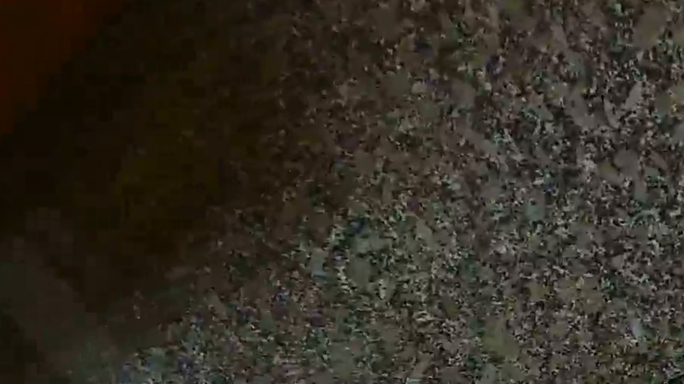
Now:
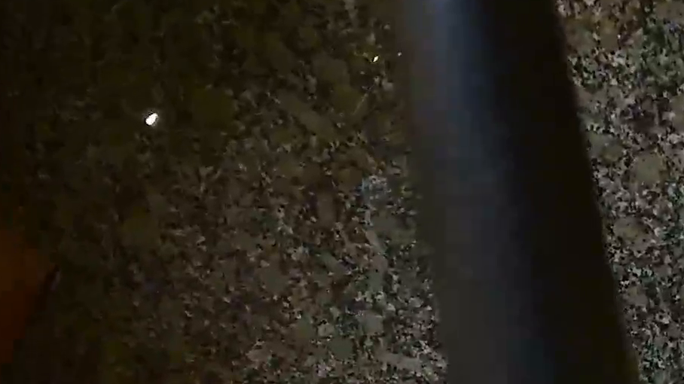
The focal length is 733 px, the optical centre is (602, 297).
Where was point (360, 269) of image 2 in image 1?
[472, 40]
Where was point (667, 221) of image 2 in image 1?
out of view
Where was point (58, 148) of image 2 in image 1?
out of view
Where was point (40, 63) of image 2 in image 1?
out of view
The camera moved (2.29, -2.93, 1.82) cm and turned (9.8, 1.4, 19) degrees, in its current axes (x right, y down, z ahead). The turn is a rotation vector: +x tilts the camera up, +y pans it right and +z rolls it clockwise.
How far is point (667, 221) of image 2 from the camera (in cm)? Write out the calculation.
In image 1: out of view, so can't triangulate
Depth by eye ≈ 46.1 cm
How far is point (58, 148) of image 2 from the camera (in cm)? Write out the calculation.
In image 1: out of view, so can't triangulate
Depth by eye ≈ 42.6 cm
